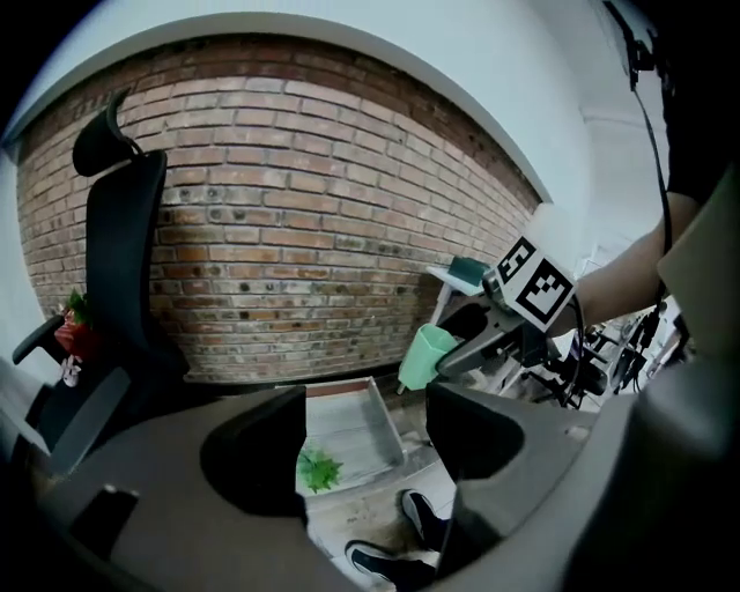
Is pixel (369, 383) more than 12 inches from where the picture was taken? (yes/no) Yes
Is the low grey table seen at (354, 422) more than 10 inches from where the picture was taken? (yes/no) Yes
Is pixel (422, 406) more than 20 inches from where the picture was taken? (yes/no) Yes
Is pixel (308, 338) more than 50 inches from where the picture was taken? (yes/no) No
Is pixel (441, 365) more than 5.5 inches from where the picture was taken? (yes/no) Yes
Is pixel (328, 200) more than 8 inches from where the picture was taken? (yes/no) Yes
